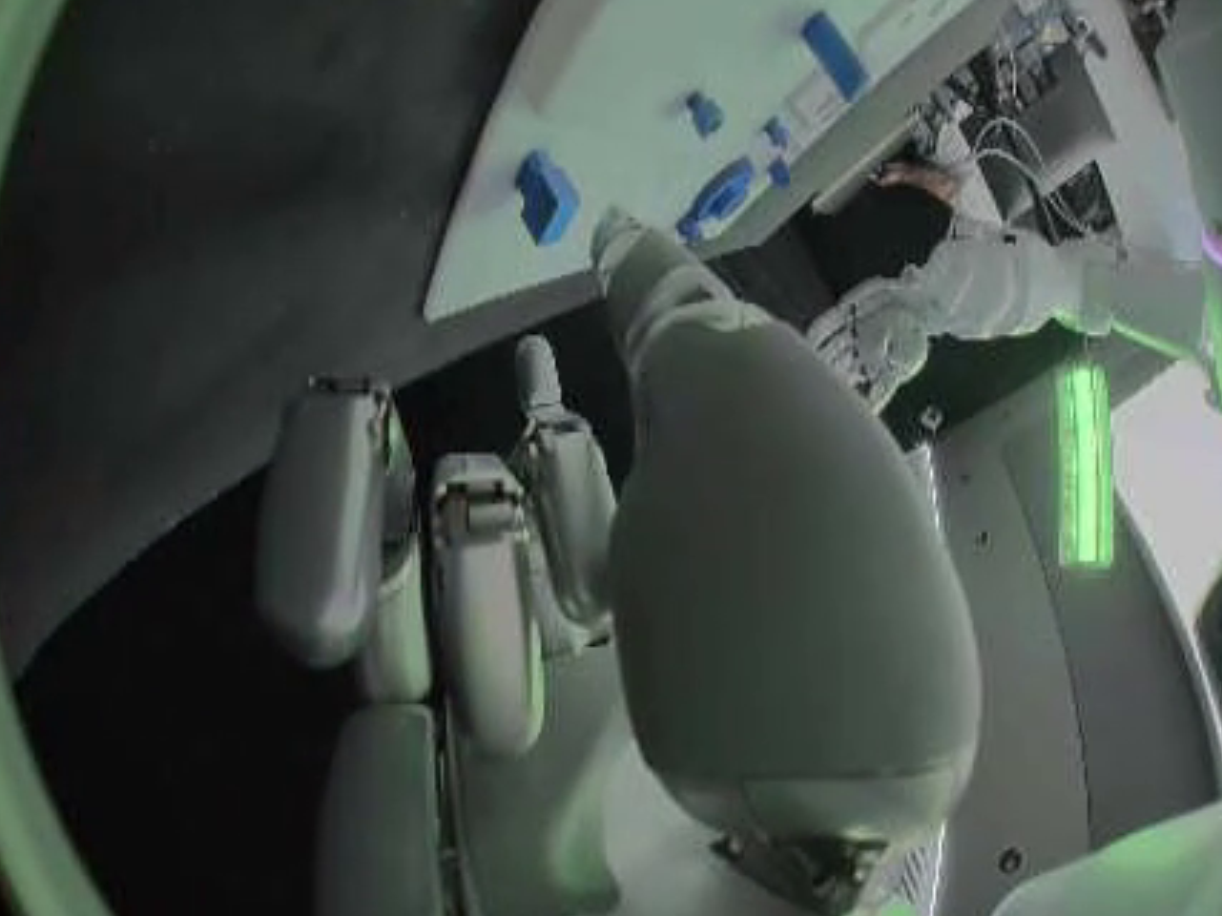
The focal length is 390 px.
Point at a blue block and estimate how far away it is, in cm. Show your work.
Location: (550, 201)
Endpoints: (522, 207), (571, 182)
Span in pixels = √((571 - 522)² + (207 - 182)²) = 55 px
Physical span ≈ 2.0 cm
Distance = focal length × physical span / span in pixels = 390 × 2.0 / 55 = 14.2 cm
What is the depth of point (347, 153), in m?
0.084
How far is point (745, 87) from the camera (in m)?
0.163
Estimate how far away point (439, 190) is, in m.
0.126
